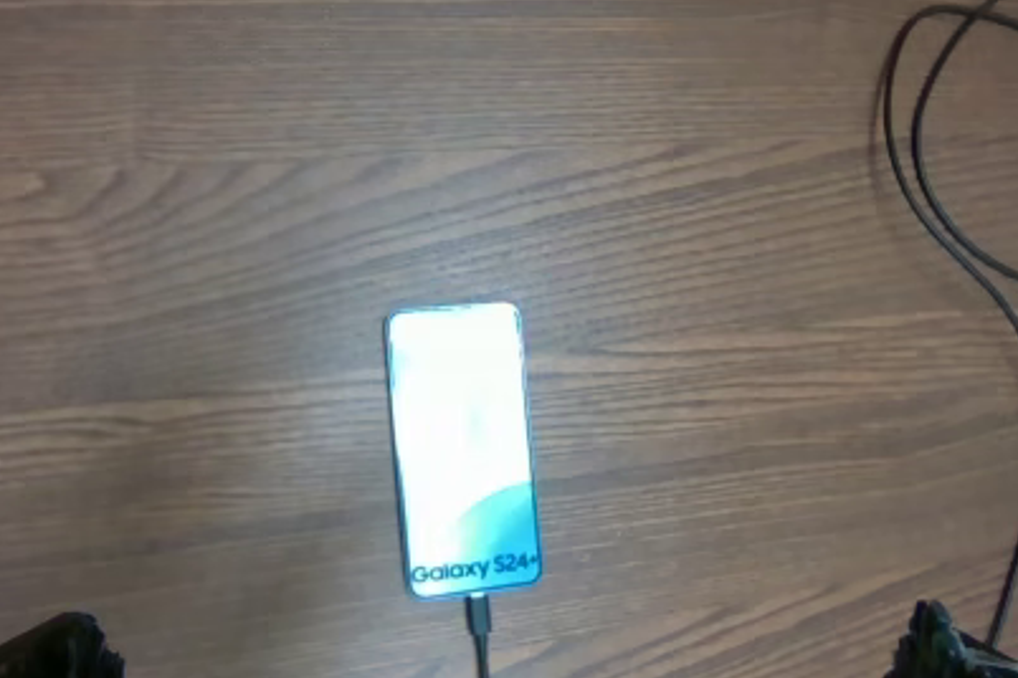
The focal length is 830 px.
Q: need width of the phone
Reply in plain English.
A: The phone measures 7.4 cm across.
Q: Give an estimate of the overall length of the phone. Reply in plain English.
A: Based on the photo, the length of the phone is estimated at 15.5 cm.
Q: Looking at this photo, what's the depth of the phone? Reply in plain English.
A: From where the picture was taken, the phone is about 45.5 cm away.
